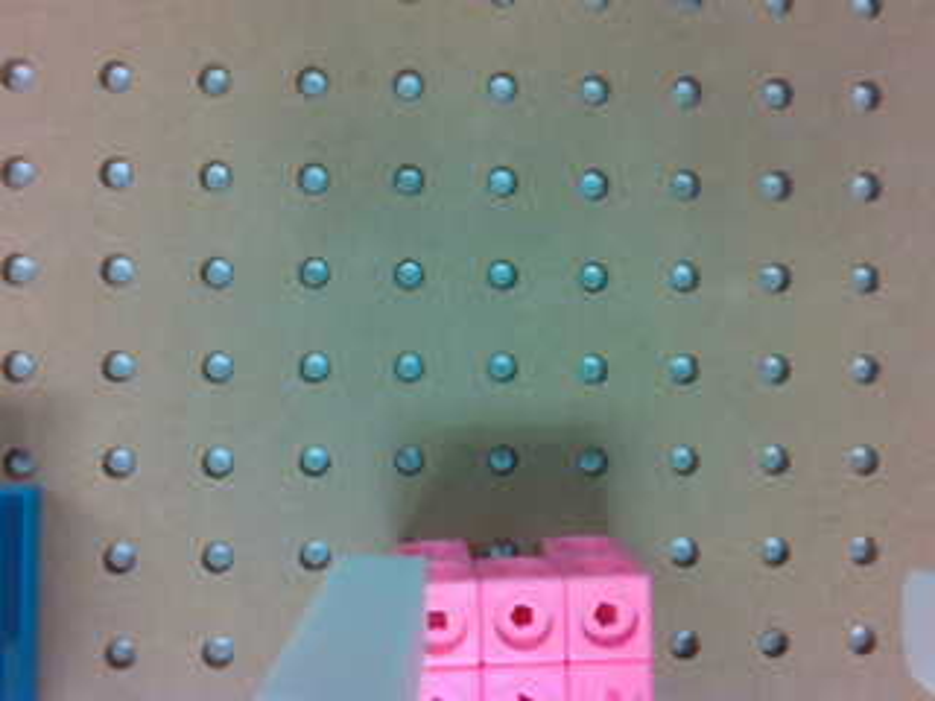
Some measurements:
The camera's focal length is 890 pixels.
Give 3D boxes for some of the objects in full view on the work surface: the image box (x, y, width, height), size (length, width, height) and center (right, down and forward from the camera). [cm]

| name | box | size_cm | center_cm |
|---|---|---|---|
| pink plastic block | [541, 535, 111, 128] | [2.1, 1.9, 4.0] | [3.1, 6.0, 22.7] |

